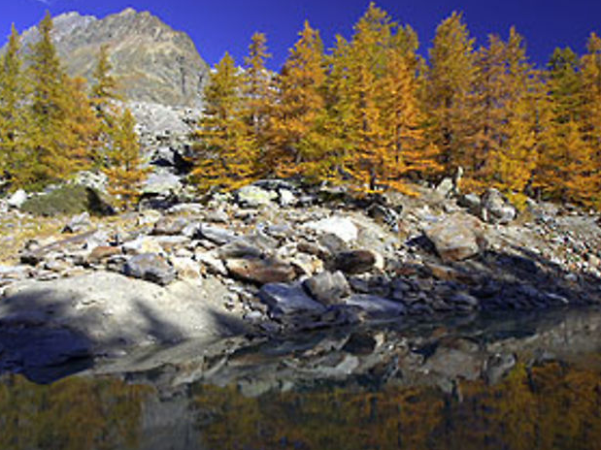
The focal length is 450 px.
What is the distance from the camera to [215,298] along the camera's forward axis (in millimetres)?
14703

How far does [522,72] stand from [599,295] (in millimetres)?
15692

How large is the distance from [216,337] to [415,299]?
8.44 m

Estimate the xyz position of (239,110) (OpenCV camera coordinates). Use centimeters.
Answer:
(-401, -730, 2949)

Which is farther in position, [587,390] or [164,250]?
[164,250]

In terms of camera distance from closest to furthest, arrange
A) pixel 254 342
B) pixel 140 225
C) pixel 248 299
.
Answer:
pixel 254 342, pixel 248 299, pixel 140 225

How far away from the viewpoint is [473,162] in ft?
102

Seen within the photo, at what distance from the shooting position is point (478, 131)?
3024 cm

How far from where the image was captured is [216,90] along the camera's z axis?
2892cm

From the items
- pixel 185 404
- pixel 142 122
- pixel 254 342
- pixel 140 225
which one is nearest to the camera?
pixel 185 404

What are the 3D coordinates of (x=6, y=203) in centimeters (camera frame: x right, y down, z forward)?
(-1906, -142, 2805)

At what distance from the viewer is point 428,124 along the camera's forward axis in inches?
1233

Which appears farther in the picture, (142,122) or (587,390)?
(142,122)

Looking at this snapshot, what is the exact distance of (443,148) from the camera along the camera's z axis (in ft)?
100

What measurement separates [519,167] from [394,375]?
23.8 meters

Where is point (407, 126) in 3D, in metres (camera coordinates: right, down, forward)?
(6.06, -5.61, 27.43)

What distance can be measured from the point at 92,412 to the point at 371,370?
5.64 meters

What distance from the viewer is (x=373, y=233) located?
73.1 ft

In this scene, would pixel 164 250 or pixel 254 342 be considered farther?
pixel 164 250

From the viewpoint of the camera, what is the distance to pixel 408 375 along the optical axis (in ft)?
30.8

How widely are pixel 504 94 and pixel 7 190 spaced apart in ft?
114

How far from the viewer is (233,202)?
25.5m

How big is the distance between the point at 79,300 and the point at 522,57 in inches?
1207
